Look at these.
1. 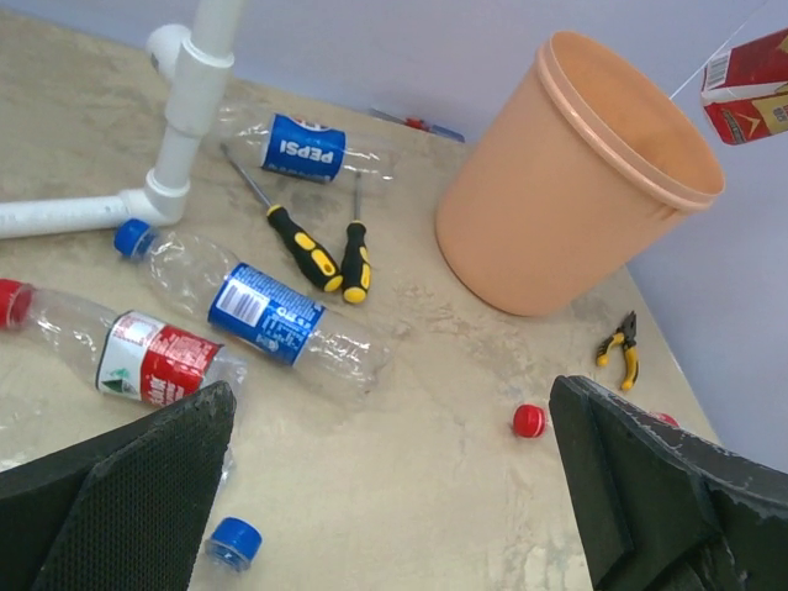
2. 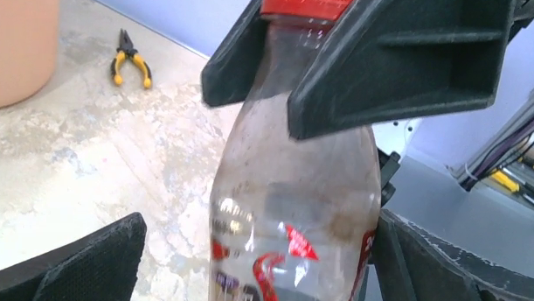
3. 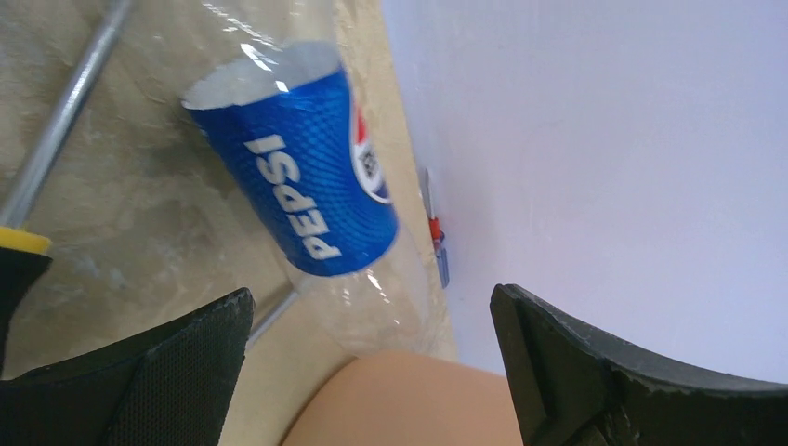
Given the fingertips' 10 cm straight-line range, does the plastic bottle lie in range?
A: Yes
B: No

A

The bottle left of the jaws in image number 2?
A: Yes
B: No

B

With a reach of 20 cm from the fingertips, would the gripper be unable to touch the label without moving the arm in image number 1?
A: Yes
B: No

A

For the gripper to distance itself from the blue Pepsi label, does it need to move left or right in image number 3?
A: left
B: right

B

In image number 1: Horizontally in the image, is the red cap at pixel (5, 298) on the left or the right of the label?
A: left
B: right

A

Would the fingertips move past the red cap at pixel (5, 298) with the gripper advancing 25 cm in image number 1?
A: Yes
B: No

A

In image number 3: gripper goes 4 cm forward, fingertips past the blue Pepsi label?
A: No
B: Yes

B

